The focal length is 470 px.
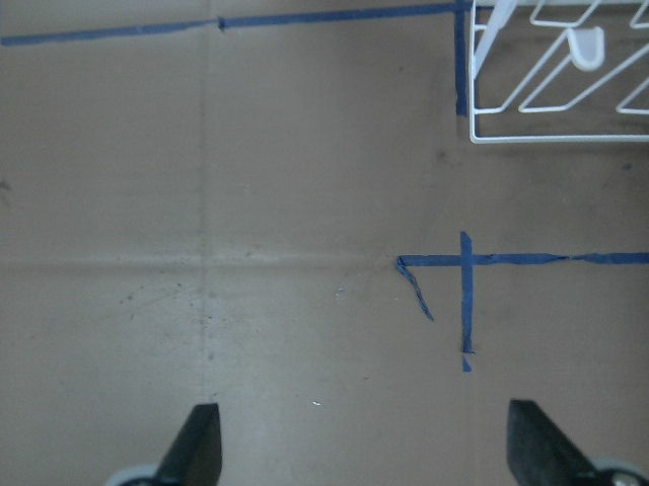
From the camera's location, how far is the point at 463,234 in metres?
0.44

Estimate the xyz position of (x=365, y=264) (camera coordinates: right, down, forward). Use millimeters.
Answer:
(37, 21, 447)

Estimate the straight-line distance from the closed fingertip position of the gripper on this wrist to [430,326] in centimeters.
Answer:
29.1

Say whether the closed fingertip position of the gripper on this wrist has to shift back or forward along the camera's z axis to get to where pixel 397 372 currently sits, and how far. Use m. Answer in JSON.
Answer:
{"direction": "forward", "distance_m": 0.279}

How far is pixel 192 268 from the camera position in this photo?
0.47 m

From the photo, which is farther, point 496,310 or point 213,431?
point 496,310

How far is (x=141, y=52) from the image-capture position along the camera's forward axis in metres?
0.48

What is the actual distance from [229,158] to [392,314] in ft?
0.72

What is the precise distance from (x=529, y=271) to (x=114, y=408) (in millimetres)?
423

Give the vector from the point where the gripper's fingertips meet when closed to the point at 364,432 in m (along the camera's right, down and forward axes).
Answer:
(0.024, 0.120, 0.280)

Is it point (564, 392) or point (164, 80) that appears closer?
point (564, 392)

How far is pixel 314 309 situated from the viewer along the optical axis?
45.1 cm

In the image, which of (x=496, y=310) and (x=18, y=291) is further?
(x=18, y=291)

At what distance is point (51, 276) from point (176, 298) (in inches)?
5.43

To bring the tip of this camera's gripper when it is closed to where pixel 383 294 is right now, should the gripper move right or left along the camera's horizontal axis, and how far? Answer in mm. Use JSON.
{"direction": "right", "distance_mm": 42}

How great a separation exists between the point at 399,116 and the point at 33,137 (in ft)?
1.24

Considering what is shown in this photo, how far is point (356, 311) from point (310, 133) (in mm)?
178

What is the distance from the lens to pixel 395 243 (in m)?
0.45

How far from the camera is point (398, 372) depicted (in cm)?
43.9

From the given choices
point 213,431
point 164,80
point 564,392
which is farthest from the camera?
point 164,80

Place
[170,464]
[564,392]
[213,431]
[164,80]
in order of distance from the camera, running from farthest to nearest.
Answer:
[164,80] > [564,392] > [213,431] > [170,464]

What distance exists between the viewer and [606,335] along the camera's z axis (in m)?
0.42

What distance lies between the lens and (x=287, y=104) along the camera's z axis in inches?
18.22

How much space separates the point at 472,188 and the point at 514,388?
7.31 inches

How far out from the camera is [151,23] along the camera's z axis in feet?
1.58

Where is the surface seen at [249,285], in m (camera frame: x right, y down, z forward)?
(-0.075, 0.041, 0.460)

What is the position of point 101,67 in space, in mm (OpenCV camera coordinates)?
(-233, -182, 488)
